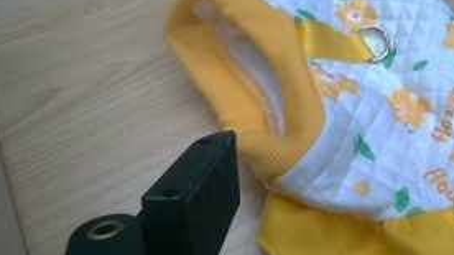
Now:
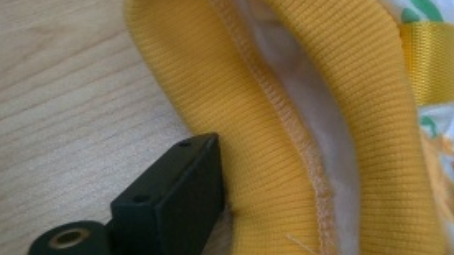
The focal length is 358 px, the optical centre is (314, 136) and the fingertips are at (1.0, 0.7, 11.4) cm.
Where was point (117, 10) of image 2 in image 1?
[154, 50]
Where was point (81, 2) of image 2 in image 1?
[134, 49]
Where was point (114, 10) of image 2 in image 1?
[152, 50]
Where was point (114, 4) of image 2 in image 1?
[152, 47]
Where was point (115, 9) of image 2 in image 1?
[153, 50]
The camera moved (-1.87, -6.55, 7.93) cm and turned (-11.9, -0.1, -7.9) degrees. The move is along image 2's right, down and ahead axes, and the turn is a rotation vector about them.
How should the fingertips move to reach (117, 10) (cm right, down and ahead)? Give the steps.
In image 1: (154, 50)
Lens distortion: small
Corrected for the turn = (154, 50) rotated by (11.9, 0.1, 7.9) degrees = (161, -58)
Disparity in y = -58 - 10 = -68 px
Pixels from centre = -58 - 136 = -194 px
Depth = (focal length * move down - pixels from centre * move ahead) / disparity = (358 * (-6.55) - (-194) * 7.93) / (-68) = (-2344.9 - (-1538.42)) / (-68) = -806.48 / (-68) = 11.9 cm
Right of the camera = (x - centre x) * depth / focal length = (117 - 314) * 11.9 / 358 = -6.5 cm
Down from the camera = (y - centre y) * depth / focal length = (10 - 136) * 11.9 / 358 = -4.2 cm
From the fingertips = (right, down, depth) - fingertips = (-6.5, -4.2, 11.9) - (1.0, 0.7, 11.4) = (-7.5, -4.9, 0.5) cm
Between the fingers? no
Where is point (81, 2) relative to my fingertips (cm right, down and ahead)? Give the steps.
In image 1: (134, 49)
Lens distortion: small
Corrected for the turn = (134, 49) rotated by (11.9, 0.1, 7.9) degrees = (140, -62)
Disparity in y = -62 - 2 = -64 px
Pixels from centre = -62 - 136 = -198 px
Depth = (focal length * move down - pixels from centre * move ahead) / disparity = (358 * (-6.55) - (-198) * 7.93) / (-64) = (-2344.9 - (-1570.14)) / (-64) = -774.76 / (-64) = 12.1 cm
Right of the camera = (x - centre x) * depth / focal length = (81 - 314) * 12.1 / 358 = -7.9 cm
Down from the camera = (y - centre y) * depth / focal length = (2 - 136) * 12.1 / 358 = -4.5 cm
From the fingertips = (right, down, depth) - fingertips = (-7.9, -4.5, 12.1) - (1.0, 0.7, 11.4) = (-8.9, -5.2, 0.7) cm
Between the fingers? no
